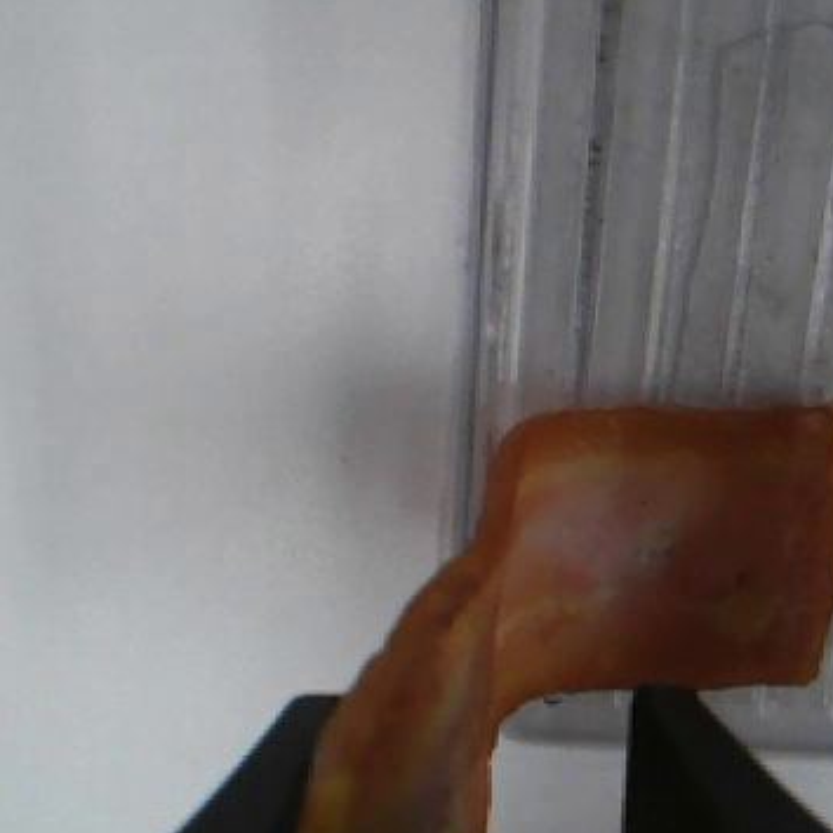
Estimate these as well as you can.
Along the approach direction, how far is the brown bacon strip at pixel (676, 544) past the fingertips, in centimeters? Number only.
4.9

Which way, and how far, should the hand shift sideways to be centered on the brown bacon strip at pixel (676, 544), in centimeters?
right by 2.8

